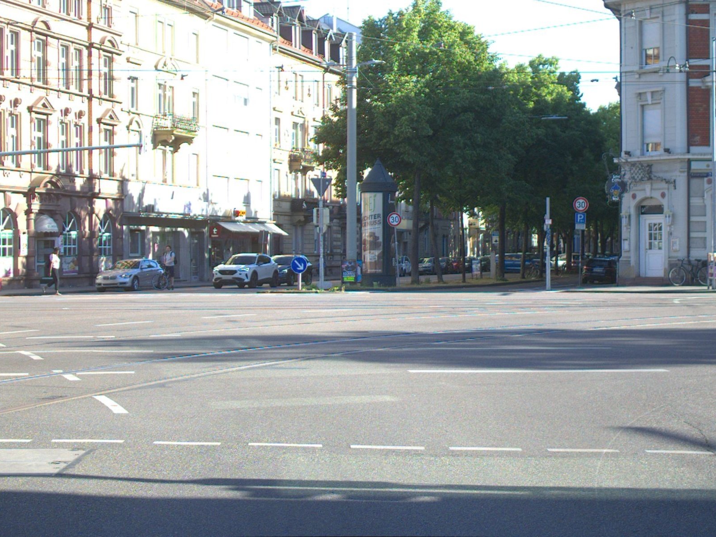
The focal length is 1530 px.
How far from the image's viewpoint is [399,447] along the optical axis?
11.0m

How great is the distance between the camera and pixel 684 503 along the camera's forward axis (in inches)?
353

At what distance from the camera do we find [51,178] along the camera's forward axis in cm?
6791

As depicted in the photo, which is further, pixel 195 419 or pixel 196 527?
pixel 195 419

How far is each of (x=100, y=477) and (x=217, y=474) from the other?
2.38ft

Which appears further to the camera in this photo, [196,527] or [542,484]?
[542,484]

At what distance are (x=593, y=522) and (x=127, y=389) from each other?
730 centimetres

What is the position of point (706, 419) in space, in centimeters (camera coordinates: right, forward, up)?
(291, 1283, -125)

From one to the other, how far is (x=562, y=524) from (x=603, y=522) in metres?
0.25

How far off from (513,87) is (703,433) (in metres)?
57.9

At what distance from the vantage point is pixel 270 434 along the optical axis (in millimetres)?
11512

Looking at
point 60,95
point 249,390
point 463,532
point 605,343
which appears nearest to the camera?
point 463,532

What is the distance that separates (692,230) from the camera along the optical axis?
5761 cm

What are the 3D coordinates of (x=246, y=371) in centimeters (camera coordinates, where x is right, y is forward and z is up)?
(-123, 1696, -113)

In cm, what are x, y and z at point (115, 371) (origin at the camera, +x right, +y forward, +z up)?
(-265, 1673, -112)

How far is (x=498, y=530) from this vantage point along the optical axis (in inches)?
314

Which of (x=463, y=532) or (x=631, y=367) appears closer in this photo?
(x=463, y=532)

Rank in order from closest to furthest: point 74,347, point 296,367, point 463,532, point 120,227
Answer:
point 463,532 < point 296,367 < point 74,347 < point 120,227

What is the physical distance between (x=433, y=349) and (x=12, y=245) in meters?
48.7

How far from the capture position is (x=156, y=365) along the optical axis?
17426mm

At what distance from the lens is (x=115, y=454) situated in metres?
10.3

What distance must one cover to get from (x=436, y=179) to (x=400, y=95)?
7239 millimetres

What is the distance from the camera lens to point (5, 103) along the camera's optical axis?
64509 millimetres
